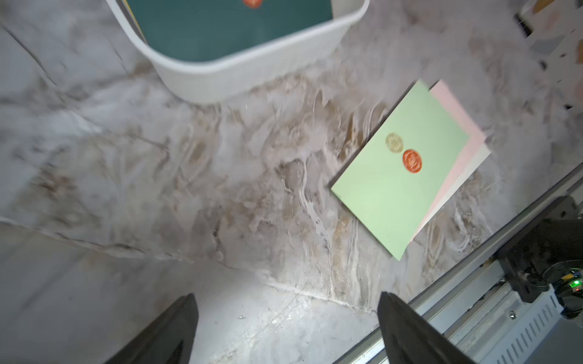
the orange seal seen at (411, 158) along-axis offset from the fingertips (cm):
20
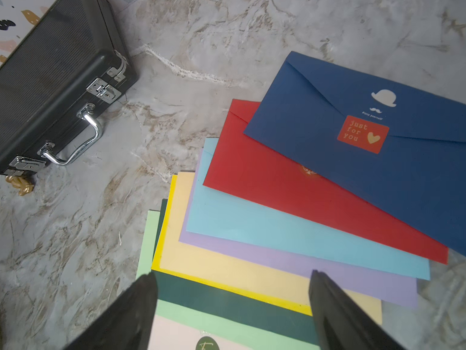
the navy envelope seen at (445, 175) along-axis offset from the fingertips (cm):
9
